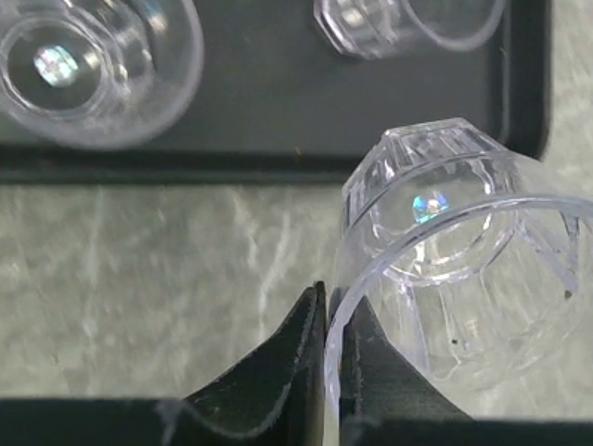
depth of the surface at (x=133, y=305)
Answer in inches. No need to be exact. 10 inches
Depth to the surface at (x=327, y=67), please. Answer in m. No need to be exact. 0.29 meters
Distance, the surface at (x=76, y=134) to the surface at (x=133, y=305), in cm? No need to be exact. 7 centimeters
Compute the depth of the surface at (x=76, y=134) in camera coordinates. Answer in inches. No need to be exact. 9 inches
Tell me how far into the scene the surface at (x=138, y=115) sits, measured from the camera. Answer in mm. 246 millimeters
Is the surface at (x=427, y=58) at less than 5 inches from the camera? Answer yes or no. No
